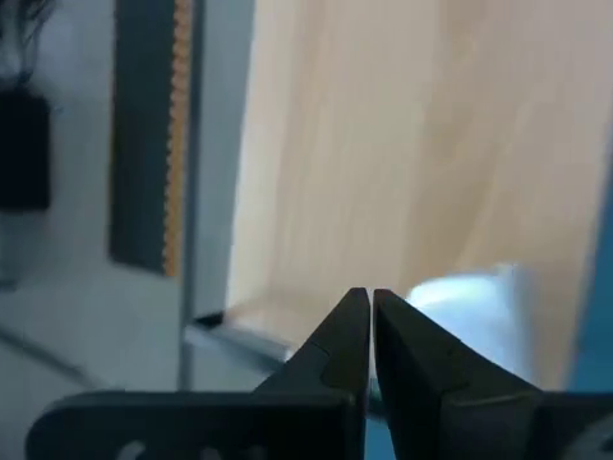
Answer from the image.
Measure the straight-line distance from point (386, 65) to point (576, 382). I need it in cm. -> Approx. 26.7 centimeters.
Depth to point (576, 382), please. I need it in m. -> Approx. 0.292 meters.
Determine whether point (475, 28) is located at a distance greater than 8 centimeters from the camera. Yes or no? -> Yes.
